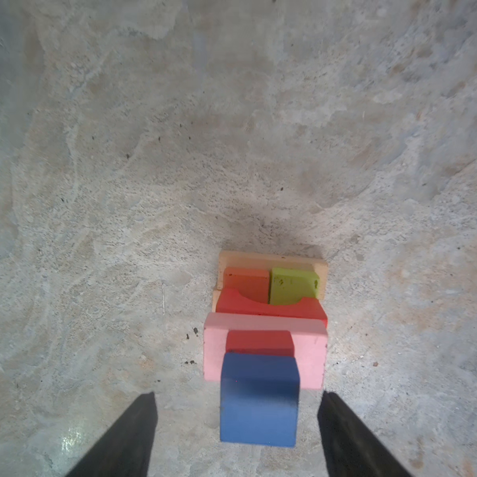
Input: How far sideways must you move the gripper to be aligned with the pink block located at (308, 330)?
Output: 33 millimetres to the right.
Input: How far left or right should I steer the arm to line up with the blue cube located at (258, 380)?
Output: 7 millimetres to the right.
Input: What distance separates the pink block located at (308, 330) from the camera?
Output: ~127 millimetres.
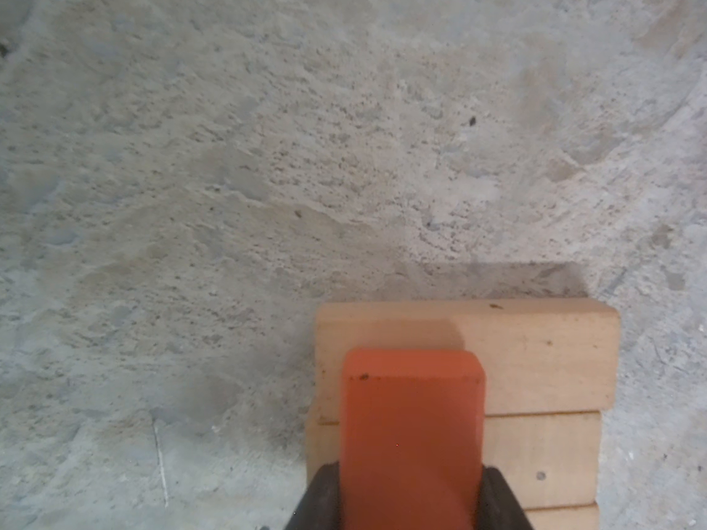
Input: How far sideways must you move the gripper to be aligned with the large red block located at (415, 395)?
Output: 3 millimetres to the right.
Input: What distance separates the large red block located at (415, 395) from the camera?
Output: ~81 millimetres.
